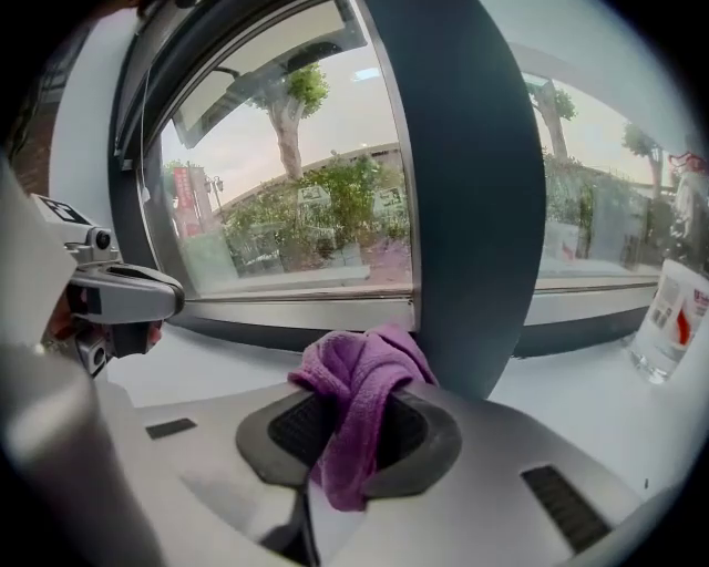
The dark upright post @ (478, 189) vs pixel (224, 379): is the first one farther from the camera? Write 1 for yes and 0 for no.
0
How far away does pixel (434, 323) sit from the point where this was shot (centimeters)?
Approx. 10.7 cm.
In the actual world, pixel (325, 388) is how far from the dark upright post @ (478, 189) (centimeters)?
Approx. 12.9 cm.
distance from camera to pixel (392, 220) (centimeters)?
Approx. 21.1 cm.
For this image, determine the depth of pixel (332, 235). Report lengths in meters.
Approx. 0.245 m.
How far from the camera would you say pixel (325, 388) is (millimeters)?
Approx. 77 mm.
